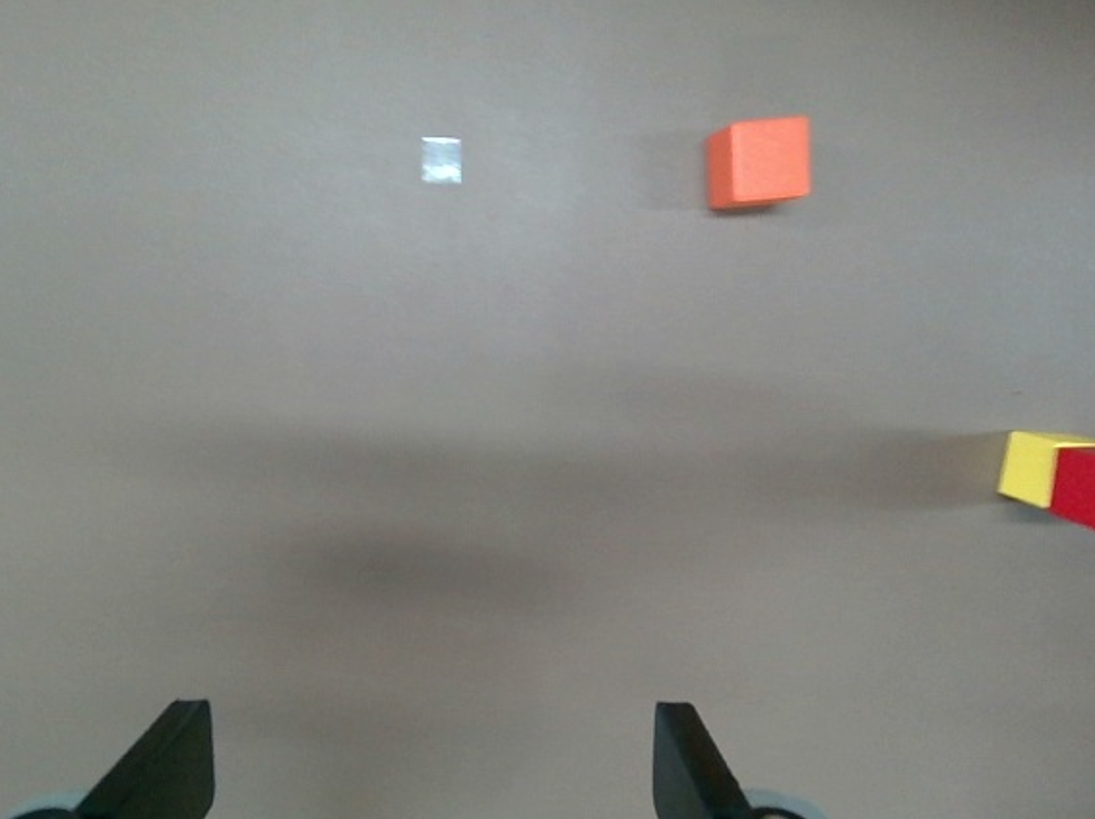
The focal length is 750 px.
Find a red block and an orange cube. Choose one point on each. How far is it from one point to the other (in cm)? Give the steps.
Red block: at (1068, 504), depth ≈ 52.0 cm
Orange cube: at (758, 157), depth ≈ 47.8 cm
Offset across the image ≈ 32.5 cm
Depth offset = 52.0 − 47.8 = 4.2 cm
Total distance = √(offset across the image² + depth offset²) = √(32.5² + 4.2²) = 32.8 cm
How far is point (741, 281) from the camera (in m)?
0.538
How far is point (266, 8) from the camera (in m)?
0.483
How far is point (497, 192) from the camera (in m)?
0.515
